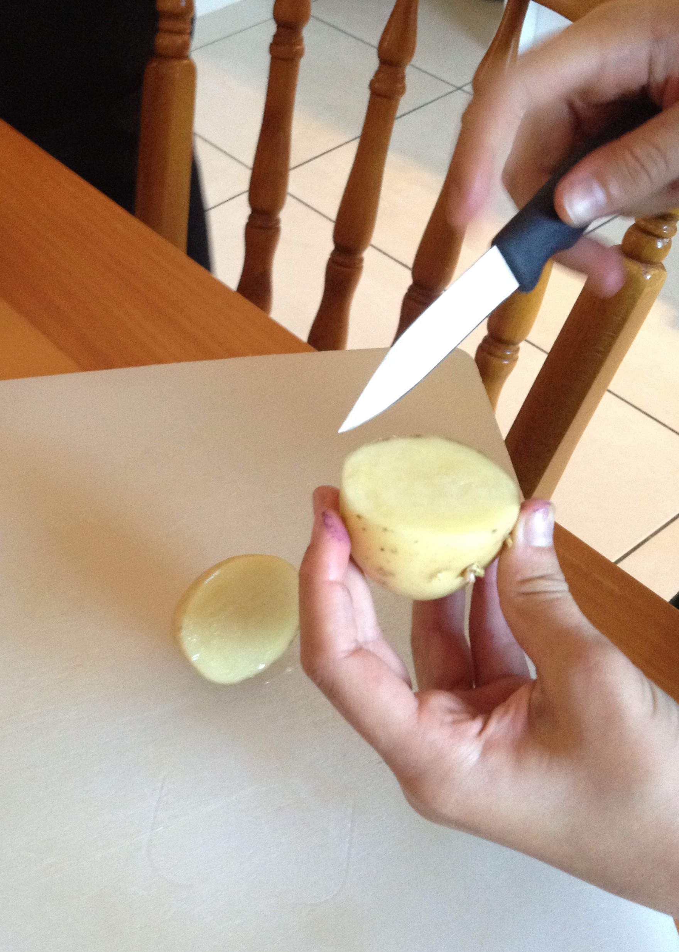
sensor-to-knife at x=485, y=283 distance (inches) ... 18.1
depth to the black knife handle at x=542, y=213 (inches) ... 18.5
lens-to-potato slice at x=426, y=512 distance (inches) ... 17.5
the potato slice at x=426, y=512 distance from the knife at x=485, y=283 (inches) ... 3.3
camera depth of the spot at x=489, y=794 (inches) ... 16.6
